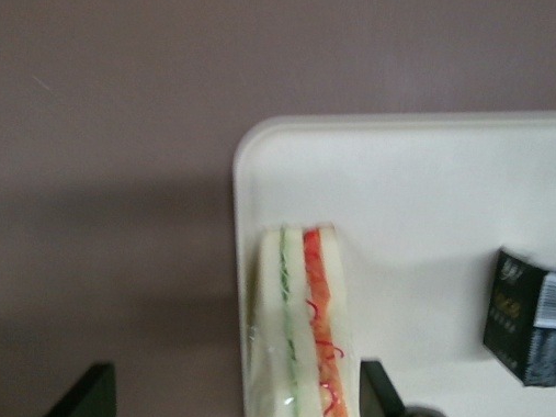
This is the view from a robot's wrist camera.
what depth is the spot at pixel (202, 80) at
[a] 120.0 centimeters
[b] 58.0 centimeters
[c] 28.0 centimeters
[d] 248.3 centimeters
c
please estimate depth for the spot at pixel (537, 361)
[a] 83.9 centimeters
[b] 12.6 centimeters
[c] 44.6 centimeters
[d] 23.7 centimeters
d
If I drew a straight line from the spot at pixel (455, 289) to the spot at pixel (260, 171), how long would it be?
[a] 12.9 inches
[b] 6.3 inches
b
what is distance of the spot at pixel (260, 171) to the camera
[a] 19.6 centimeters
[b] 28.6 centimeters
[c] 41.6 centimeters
b
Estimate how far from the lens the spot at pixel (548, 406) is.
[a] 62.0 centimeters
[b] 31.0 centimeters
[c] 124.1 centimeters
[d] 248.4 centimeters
b
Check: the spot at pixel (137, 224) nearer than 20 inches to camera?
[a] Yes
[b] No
a
